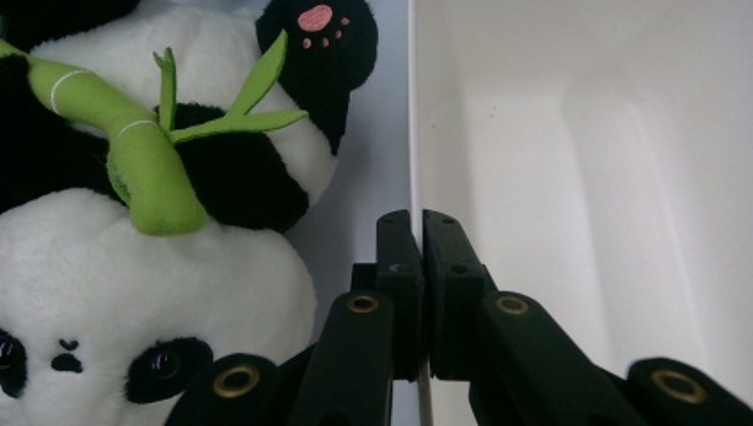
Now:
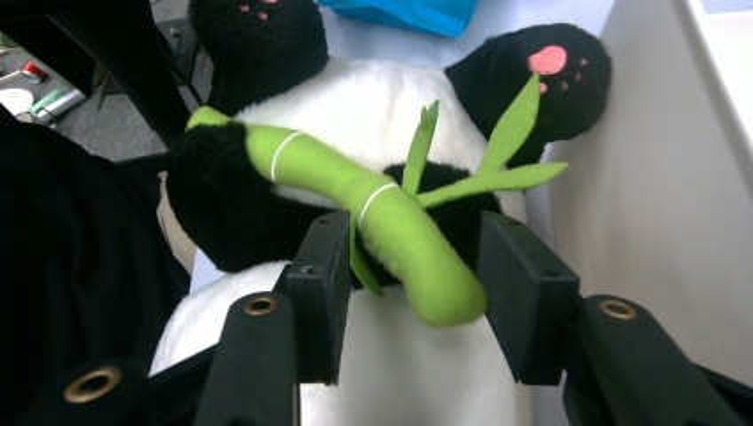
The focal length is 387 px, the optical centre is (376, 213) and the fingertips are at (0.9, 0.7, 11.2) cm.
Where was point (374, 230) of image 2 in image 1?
[116, 157]
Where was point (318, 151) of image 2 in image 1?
[94, 88]
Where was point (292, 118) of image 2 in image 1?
[90, 56]
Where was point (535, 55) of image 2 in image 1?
[305, 13]
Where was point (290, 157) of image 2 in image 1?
[66, 92]
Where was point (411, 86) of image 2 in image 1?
[207, 34]
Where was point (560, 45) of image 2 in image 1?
[328, 4]
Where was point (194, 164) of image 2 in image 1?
out of view
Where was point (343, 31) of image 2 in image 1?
out of view
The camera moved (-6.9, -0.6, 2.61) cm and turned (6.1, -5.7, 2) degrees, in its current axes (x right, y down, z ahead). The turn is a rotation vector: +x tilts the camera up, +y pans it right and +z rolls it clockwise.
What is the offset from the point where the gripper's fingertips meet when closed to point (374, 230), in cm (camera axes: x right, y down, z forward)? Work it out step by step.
In image 1: (116, 157)
Lens distortion: small
With the camera's turn undone = (116, 157) rotated by (-6.1, 5.7, -2) degrees = (169, 208)
Shift in x = 169 - 374 = -205 px
Pixels from centre = 169 - 376 = -207 px
Depth = (focal length * move right - pixels from centre * move ahead) / shift = (387 * (-6.9) - (-207) * 2.61) / (-205) = (-2670.3 - (-540.27)) / (-205) = -2130.03 / (-205) = 10.4 cm
Right of the camera = (x - centre x) * depth / focal length = (374 - 376) * 10.4 / 387 = -0.1 cm
Down from the camera = (y - centre y) * depth / focal length = (230 - 213) * 10.4 / 387 = 0.5 cm
Offset = (right, down, depth) - fingertips = (-0.1, 0.5, 10.4) - (0.9, 0.7, 11.2) = (-1.0, -0.2, -0.8) cm
Between the fingers? yes
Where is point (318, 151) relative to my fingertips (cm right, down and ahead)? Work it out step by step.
In image 1: (94, 88)
Lens distortion: small
With the camera's turn undone = (94, 88) rotated by (-6.1, 5.7, -2) degrees = (152, 147)
Shift in x = 152 - 318 = -166 px
Pixels from centre = 152 - 376 = -224 px
Depth = (focal length * move right - pixels from centre * move ahead) / shift = (387 * (-6.9) - (-224) * 2.61) / (-166) = (-2670.3 - (-584.64)) / (-166) = -2085.66 / (-166) = 12.6 cm
Right of the camera = (x - centre x) * depth / focal length = (318 - 376) * 12.6 / 387 = -1.9 cm
Down from the camera = (y - centre y) * depth / focal length = (151 - 213) * 12.6 / 387 = -2.0 cm
Offset = (right, down, depth) - fingertips = (-1.9, -2.0, 12.6) - (0.9, 0.7, 11.2) = (-2.8, -2.7, 1.4) cm
Between the fingers? no
